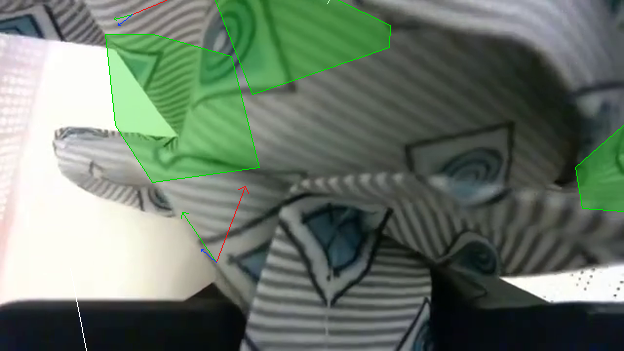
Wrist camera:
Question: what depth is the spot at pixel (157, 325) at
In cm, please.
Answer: 3.5 cm.

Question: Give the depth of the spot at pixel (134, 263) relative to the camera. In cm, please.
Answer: 14.8 cm.

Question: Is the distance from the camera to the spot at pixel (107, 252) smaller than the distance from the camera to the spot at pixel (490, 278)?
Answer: No.

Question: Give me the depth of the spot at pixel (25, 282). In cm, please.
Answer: 13.8 cm.

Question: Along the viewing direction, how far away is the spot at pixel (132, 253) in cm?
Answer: 14.7 cm.

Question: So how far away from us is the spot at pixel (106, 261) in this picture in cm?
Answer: 14.4 cm.

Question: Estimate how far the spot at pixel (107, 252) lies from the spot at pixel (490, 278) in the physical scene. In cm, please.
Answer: 15.4 cm.

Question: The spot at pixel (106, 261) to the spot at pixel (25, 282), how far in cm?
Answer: 3.3 cm.

